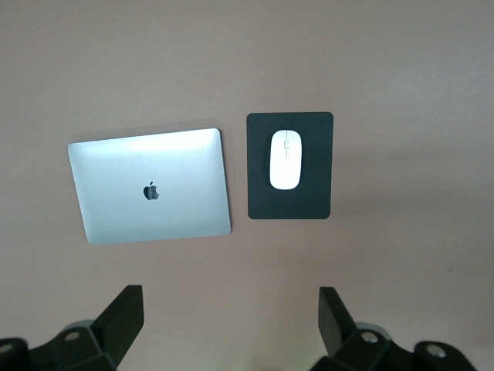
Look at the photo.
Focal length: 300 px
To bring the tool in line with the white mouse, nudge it right.
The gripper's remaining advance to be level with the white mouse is 40.3cm.
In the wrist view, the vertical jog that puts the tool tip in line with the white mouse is 7.6cm up.
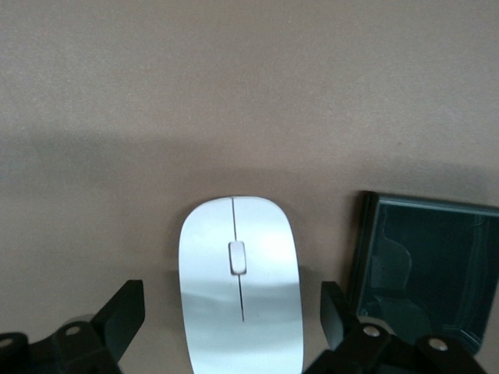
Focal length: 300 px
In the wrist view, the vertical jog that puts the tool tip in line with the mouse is 2.2cm up.
